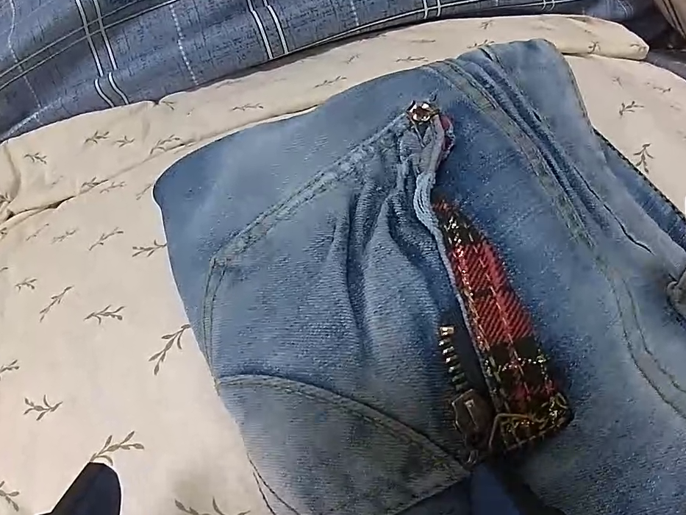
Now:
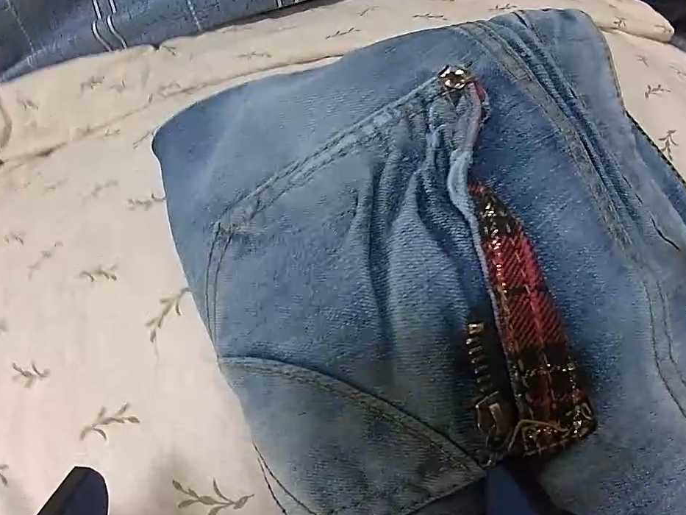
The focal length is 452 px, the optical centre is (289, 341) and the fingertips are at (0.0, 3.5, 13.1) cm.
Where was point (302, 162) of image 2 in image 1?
[287, 199]
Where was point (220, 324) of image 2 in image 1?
[216, 347]
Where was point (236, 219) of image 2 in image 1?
[229, 254]
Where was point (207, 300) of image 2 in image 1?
[204, 328]
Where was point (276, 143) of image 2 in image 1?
[264, 185]
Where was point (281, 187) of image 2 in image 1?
[269, 223]
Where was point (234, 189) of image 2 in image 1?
[228, 228]
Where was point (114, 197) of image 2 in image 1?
[119, 245]
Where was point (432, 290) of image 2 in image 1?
[404, 299]
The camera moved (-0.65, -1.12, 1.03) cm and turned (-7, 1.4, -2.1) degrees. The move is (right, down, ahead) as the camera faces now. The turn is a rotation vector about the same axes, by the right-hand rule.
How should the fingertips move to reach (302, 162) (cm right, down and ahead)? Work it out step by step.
In image 1: (287, 199)
Lens distortion: too large to triangulate
Depth by eye ~ 13.9 cm
Right of the camera ~ 0.4 cm
Down from the camera ~ -5.8 cm
Offset = (right, down, depth) - fingertips = (0.4, -5.8, 13.9) - (0.0, 3.5, 13.1) = (0.4, -9.3, 0.8) cm
Would the fingertips close on that exact spot? no
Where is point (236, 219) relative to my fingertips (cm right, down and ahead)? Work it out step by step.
In image 1: (229, 254)
Lens distortion: too large to triangulate
Depth by eye ~ 14.8 cm
Right of the camera = (x - centre x) * depth / focal length = (236 - 289) * 14.8 / 452 = -1.7 cm
Down from the camera = (y - centre y) * depth / focal length = (219 - 341) * 14.8 / 452 = -4.0 cm
Offset = (right, down, depth) - fingertips = (-1.7, -4.0, 14.8) - (0.0, 3.5, 13.1) = (-1.7, -7.5, 1.7) cm
Would the fingertips close on that exact spot? no
